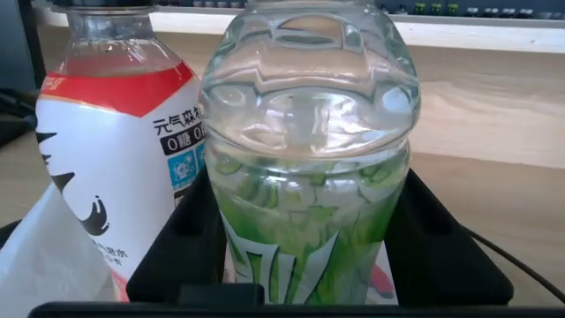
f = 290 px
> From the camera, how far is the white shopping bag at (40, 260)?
13.9 cm
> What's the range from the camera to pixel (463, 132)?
38.0 cm
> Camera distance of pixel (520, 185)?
34.1 cm
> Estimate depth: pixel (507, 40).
24.2 cm
